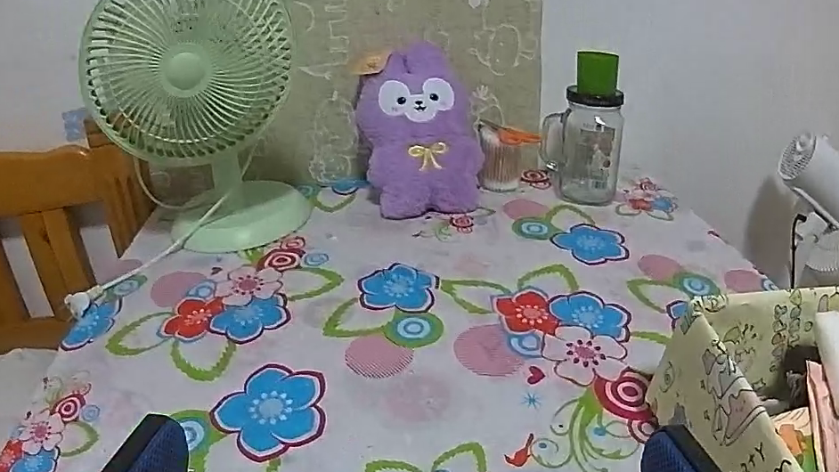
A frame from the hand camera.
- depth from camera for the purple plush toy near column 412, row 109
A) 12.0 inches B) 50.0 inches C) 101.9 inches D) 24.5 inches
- D)
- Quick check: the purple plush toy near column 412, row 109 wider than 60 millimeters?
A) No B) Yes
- B)
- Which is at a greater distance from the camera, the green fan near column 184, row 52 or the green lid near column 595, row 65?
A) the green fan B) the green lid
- B)
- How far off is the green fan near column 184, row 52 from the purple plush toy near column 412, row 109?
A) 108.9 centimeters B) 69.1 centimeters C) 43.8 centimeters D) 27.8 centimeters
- D)
